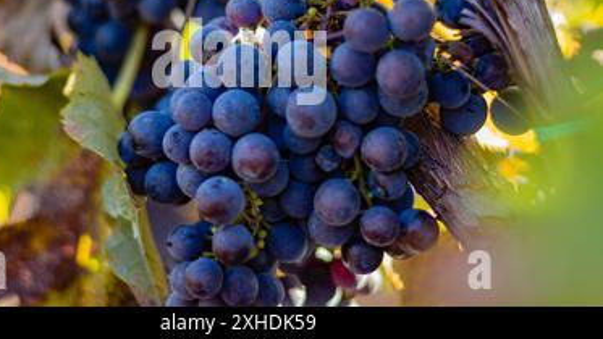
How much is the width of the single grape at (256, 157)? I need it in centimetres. Approx. 1.3 cm.
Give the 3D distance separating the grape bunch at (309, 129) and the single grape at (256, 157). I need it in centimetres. Approx. 1.7 cm.
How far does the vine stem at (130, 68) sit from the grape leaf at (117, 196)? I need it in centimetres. Approx. 9.5 cm.
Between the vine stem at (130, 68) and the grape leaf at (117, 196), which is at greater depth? The vine stem.
